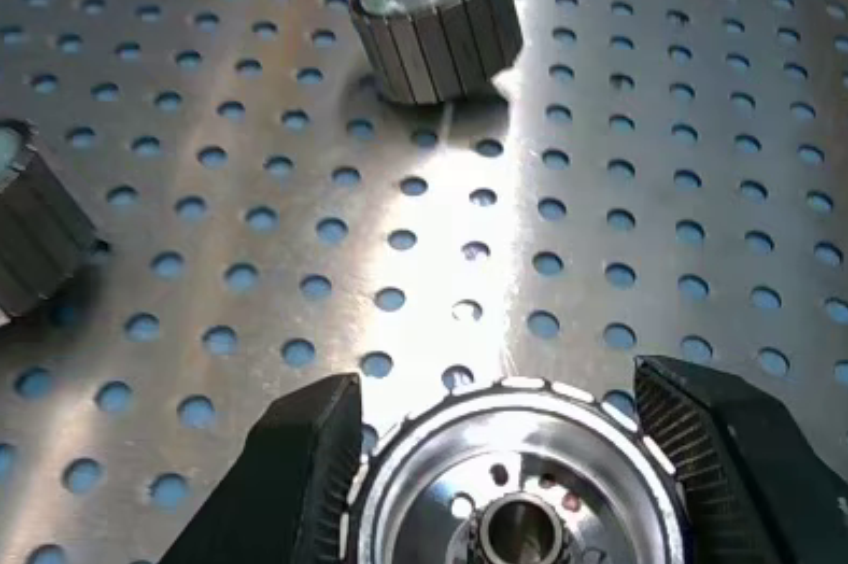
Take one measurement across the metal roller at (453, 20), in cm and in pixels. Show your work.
Real span ≈ 3.8 cm
Opposite edges: (367, 49), (512, 1)
Span in pixels = √((512 - 367)² + (49 - 1)²) = 153 px
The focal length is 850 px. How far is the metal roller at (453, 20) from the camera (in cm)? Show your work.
Distance = focal length · real span / span in pixels = 850 · 3.8 / 153 = 21.1 cm
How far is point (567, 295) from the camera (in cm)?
18.8
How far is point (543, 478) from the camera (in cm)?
9.3
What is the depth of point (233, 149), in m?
0.210
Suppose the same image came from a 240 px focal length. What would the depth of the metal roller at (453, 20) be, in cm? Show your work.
Distance = focal length · real span / span in pixels = 240 · 3.8 / 153 = 6.0 cm
